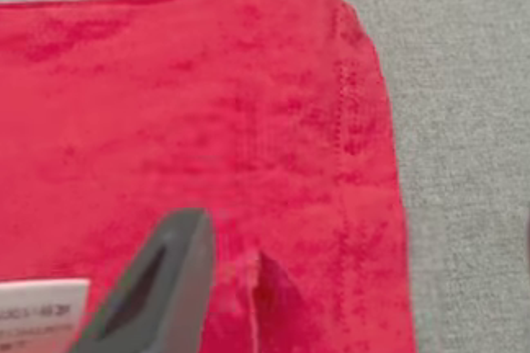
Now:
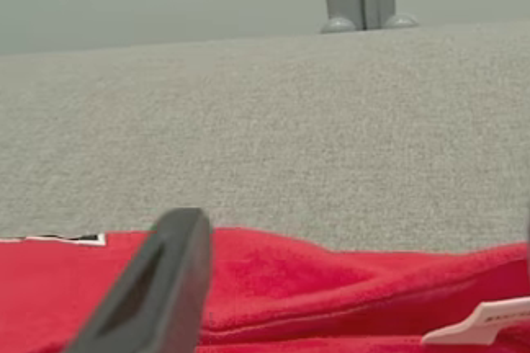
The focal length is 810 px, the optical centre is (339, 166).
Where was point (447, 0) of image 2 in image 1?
out of view
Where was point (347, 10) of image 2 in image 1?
out of view
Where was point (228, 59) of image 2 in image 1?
out of view
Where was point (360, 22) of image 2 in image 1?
out of view
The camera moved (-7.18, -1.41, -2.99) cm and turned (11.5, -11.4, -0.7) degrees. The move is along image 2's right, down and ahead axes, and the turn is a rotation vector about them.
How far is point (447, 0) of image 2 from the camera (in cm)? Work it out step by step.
In image 1: out of view, so can't triangulate
Depth ≈ 83.5 cm
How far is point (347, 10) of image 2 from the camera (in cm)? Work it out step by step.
In image 1: out of view, so can't triangulate
Depth ≈ 85.8 cm
